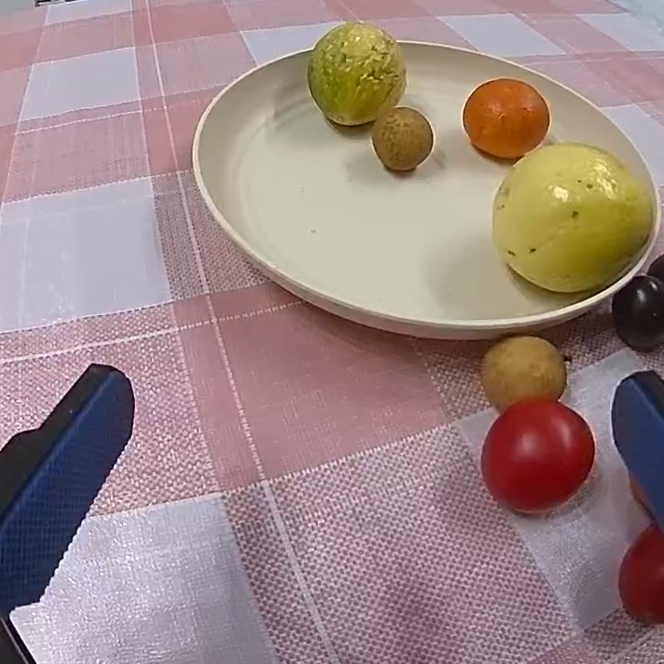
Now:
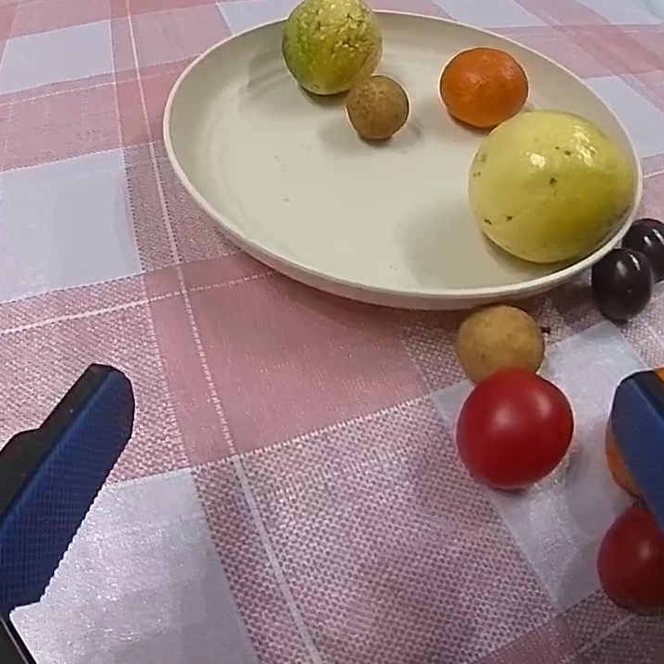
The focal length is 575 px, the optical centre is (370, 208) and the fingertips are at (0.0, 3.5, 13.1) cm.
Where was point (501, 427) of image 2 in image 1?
[524, 453]
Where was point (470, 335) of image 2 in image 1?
[494, 365]
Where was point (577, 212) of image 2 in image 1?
[599, 243]
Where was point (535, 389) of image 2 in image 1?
[557, 416]
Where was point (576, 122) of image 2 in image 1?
[597, 155]
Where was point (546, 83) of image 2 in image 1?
[566, 113]
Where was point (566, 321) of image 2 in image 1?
[588, 349]
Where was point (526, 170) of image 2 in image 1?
[549, 203]
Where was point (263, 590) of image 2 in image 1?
[291, 611]
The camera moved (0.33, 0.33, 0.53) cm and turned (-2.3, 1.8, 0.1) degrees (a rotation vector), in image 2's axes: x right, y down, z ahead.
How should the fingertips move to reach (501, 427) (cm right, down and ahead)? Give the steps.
Same point in image 1: (524, 453)
Lens distortion: too large to triangulate
Depth ≈ 15.1 cm
Right of the camera ≈ 3.7 cm
Down from the camera ≈ 6.2 cm
From the fingertips = (right, down, depth) - fingertips = (3.7, 6.2, 15.1) - (0.0, 3.5, 13.1) = (3.7, 2.7, 2.0) cm
Between the fingers? no
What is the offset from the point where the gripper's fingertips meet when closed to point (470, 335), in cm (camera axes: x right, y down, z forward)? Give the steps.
Same point in image 1: (494, 365)
Lens distortion: small
With the camera's turn undone = (494, 365) rotated by (2.3, -1.8, -0.1) degrees = (474, 339)
Shift in x = 474 - 470 = 4 px, too small to triangulate
Depth ≈ 18.6 cm
Right of the camera = (x - centre x) · depth / focal length = (470 - 370) · 18.6 / 575 = 3.2 cm
Down from the camera = (y - centre y) · depth / focal length = (335 - 208) · 18.6 / 575 = 4.1 cm
From the fingertips = (right, down, depth) - fingertips = (3.2, 4.1, 18.6) - (0.0, 3.5, 13.1) = (3.2, 0.6, 5.5) cm
Between the fingers? no
